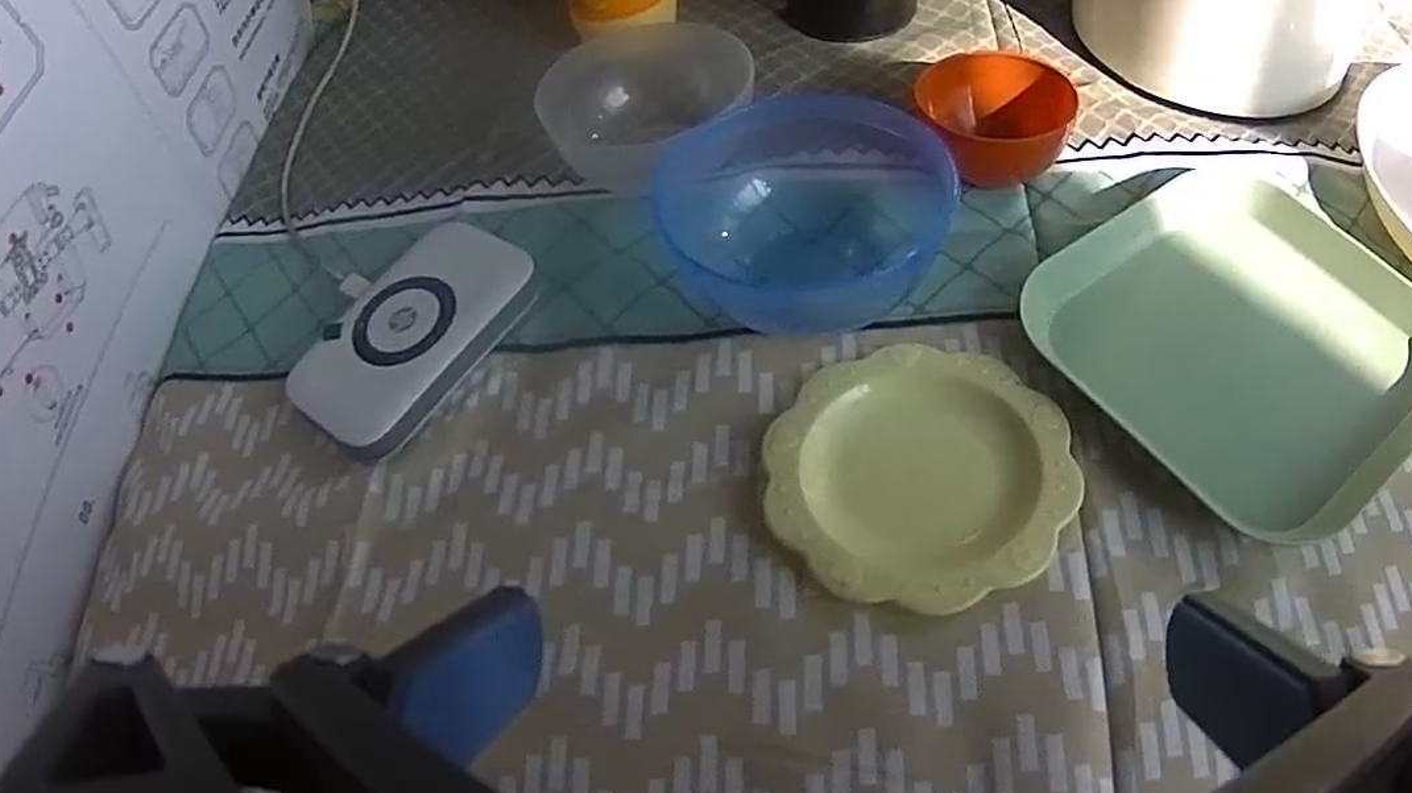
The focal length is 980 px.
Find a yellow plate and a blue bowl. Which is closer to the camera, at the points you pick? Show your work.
Yellow plate: at (922, 494), depth: about 30.2 cm
Blue bowl: at (803, 211), depth: about 38.3 cm
Compare the depths: 30.2 < 38.3
Answer: yellow plate
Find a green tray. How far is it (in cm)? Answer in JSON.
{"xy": [1242, 353], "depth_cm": 33.4}
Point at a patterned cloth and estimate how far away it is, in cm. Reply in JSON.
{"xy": [603, 518], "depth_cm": 30.2}
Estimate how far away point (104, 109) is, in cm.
31.9
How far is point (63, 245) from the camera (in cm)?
30.0
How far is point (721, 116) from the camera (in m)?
0.359
